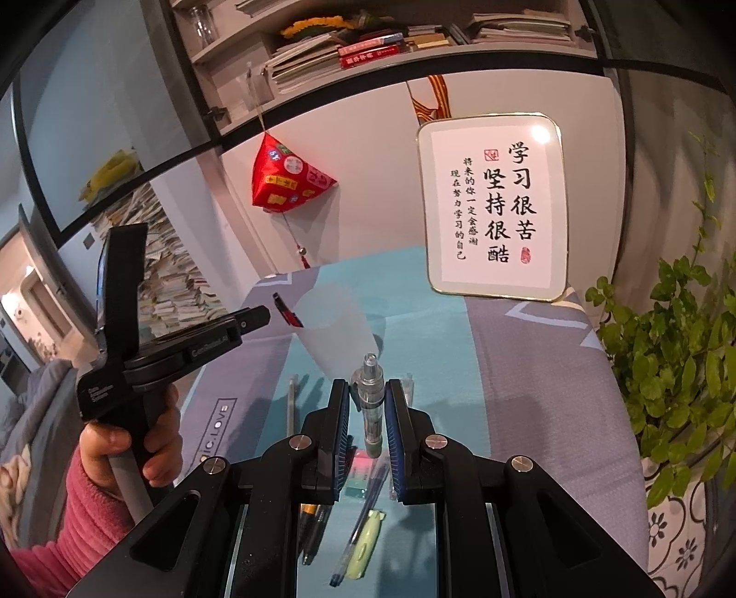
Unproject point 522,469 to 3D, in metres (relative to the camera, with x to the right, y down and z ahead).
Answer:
(0.044, 0.043, 0.061)

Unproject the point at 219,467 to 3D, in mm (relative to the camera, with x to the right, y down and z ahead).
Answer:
(-41, 43, 63)

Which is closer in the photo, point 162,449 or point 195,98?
point 162,449

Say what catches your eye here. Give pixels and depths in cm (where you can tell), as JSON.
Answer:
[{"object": "green plant", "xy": [672, 359]}, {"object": "green grip", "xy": [371, 405], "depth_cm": 12.1}]

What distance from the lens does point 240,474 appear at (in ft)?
0.222

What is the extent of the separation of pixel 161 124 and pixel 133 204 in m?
0.560

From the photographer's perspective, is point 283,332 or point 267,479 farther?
point 283,332

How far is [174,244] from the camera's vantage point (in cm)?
86.7

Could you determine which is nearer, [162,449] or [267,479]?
[267,479]

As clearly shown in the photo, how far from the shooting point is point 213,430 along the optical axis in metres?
0.317

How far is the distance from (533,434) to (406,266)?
327mm

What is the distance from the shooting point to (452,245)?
352 mm

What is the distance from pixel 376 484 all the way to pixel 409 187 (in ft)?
1.976

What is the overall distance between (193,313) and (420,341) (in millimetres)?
1180

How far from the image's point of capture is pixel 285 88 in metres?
0.522

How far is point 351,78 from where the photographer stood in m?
0.464

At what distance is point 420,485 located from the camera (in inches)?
2.59

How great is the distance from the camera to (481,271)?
34.2cm
